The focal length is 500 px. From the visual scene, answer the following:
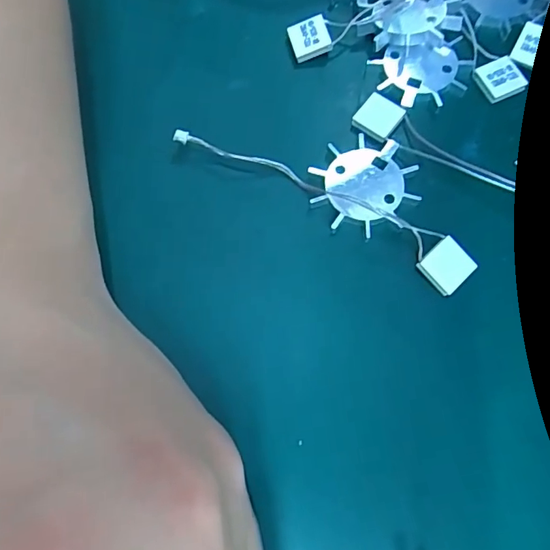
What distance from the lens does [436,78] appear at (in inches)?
7.90

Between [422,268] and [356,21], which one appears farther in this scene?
[356,21]

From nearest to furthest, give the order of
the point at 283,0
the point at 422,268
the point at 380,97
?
the point at 422,268, the point at 380,97, the point at 283,0

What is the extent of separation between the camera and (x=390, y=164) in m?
0.19

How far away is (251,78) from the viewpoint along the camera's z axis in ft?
0.69

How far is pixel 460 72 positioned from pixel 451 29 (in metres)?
0.02

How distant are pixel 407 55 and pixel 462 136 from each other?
0.133 feet

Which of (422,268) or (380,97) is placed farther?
(380,97)

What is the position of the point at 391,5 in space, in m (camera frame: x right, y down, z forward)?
(0.048, -0.110, 0.206)

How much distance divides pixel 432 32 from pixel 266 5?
73 mm

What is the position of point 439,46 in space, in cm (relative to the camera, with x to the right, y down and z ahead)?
(6.7, -9.3, 20.6)

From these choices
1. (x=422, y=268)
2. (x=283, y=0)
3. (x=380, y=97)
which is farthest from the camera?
(x=283, y=0)

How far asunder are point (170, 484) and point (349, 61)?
0.18m

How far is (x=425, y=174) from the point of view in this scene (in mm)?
188

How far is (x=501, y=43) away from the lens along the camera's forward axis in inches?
8.11

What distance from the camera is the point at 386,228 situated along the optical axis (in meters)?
0.18

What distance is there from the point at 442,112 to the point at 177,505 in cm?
17.2

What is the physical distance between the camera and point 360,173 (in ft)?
0.62

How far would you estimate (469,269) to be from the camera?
176 millimetres

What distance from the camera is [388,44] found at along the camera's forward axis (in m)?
0.20

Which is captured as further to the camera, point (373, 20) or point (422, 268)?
point (373, 20)

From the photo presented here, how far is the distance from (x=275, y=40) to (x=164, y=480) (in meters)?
0.18

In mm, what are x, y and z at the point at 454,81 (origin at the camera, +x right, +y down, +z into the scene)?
(72, -77, 202)
